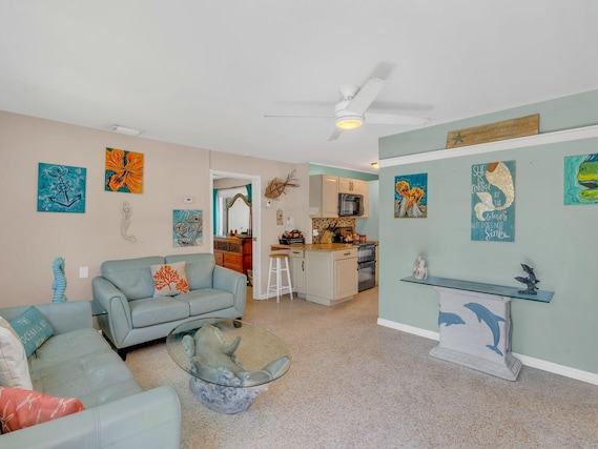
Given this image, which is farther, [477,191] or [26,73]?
[477,191]

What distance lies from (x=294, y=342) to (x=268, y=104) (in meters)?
2.44

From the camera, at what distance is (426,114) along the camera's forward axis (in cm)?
303

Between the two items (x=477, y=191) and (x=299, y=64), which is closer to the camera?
(x=299, y=64)

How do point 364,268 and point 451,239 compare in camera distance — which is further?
point 364,268

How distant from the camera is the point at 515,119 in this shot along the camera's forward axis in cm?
283

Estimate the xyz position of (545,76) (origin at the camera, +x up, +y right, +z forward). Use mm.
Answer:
(1090, 1819, 2233)

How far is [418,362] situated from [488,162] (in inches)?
80.1

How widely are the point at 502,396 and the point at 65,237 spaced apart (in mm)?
4340

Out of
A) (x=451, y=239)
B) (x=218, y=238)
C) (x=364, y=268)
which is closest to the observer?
(x=451, y=239)

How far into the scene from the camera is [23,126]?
10.5 ft

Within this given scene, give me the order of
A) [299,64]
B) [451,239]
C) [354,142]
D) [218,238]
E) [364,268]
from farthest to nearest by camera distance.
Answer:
[218,238]
[364,268]
[354,142]
[451,239]
[299,64]

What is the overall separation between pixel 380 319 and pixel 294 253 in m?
1.91

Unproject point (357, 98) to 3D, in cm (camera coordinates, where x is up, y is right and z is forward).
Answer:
(84, 40, 208)

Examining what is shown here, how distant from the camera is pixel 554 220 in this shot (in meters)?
2.62

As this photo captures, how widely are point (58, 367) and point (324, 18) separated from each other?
8.48 ft

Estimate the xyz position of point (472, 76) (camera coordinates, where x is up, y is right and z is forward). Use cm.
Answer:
(109, 128, 225)

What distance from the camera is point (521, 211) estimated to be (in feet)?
9.16

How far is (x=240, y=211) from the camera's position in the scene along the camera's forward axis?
695 cm

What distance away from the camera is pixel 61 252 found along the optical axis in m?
3.42

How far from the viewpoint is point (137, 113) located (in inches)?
121

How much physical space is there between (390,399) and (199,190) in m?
3.51

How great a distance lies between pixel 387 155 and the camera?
3.80 meters
